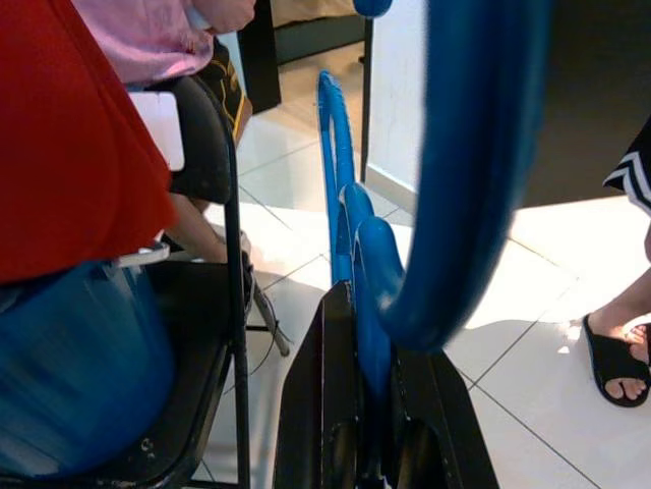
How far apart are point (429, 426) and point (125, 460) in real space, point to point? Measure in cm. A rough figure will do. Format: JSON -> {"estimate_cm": 58}
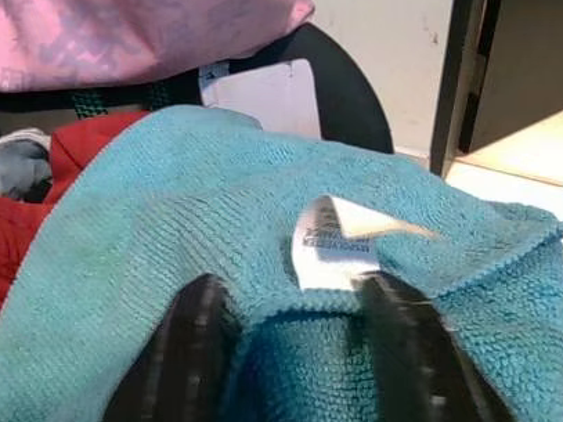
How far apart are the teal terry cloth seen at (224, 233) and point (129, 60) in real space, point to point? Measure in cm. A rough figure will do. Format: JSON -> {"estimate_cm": 20}
